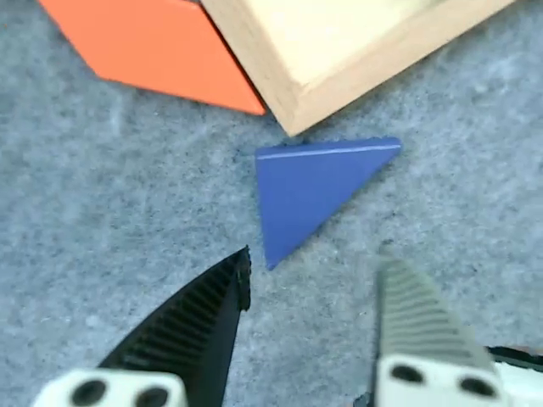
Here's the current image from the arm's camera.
From this vantage point, how far off is the spot at [501, 170]? Use m. Return JSON.
=> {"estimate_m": 0.138}
From this vantage point, how far off is the wooden tray at [262, 75]? Use m. Return JSON.
=> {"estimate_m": 0.110}
From this vantage point, how far off is the spot at [19, 273]? Use m. Return JSON.
=> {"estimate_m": 0.151}
